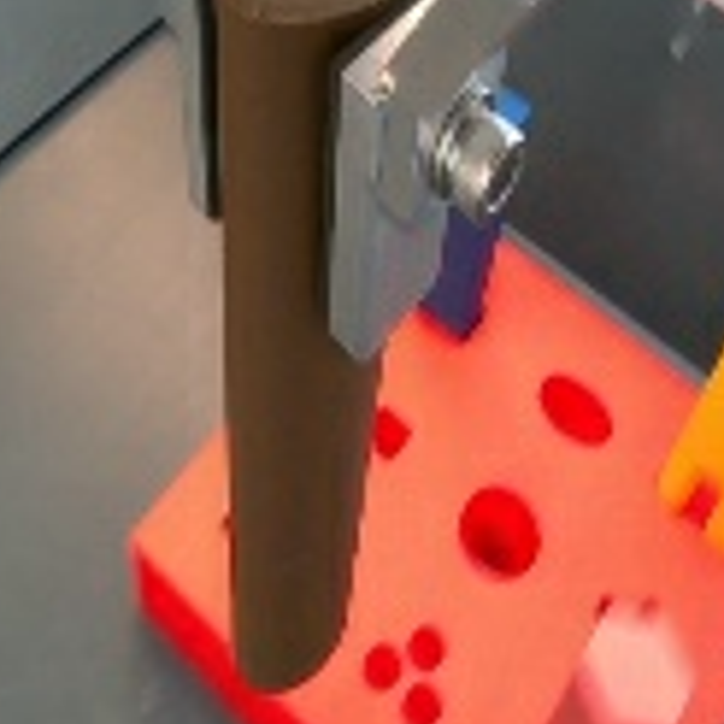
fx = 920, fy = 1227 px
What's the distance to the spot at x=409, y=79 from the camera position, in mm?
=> It's about 114 millimeters away.
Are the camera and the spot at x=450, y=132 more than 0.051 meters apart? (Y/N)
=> Y
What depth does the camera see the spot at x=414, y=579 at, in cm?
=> Its depth is about 40.3 centimeters.
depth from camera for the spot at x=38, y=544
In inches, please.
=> Maybe 17.4 inches.
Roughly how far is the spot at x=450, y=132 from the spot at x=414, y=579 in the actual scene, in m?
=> approx 0.302 meters
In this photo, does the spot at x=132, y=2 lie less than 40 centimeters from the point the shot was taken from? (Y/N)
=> N
